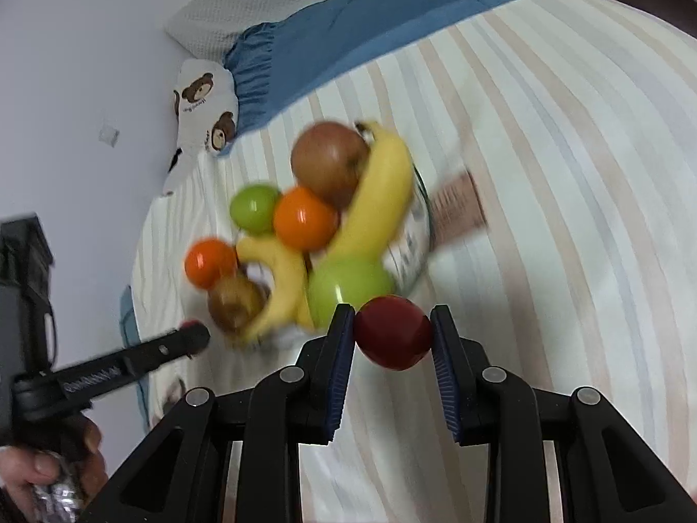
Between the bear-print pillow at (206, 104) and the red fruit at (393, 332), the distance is 50.1 inches.
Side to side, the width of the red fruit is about 1.1 inches.
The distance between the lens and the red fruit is 4.6 inches.
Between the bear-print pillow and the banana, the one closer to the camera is the banana.
